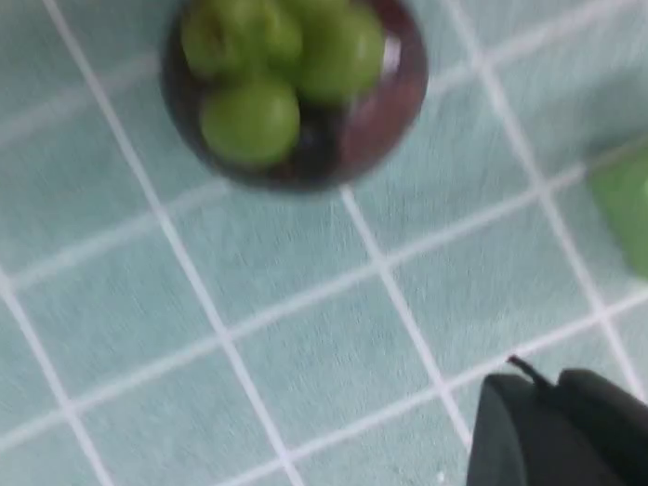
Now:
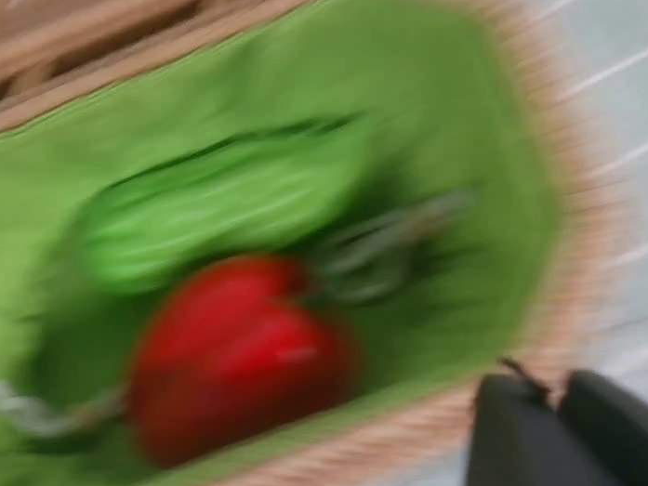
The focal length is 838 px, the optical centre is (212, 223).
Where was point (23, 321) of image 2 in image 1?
out of view
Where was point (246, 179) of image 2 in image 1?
out of view
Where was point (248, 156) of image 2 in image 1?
out of view
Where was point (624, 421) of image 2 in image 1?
on the gripper
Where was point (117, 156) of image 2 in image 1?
out of view
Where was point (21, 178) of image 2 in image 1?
out of view
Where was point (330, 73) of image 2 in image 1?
out of view
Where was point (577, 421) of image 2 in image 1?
on the gripper
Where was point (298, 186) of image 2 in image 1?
out of view
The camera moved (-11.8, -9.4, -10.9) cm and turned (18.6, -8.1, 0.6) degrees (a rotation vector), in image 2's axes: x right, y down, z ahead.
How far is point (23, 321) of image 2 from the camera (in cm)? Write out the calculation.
Same point in image 1: out of view, so can't triangulate
Depth: about 34.5 cm
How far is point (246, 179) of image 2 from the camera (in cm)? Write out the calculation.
Same point in image 1: out of view, so can't triangulate
Depth: about 33.1 cm
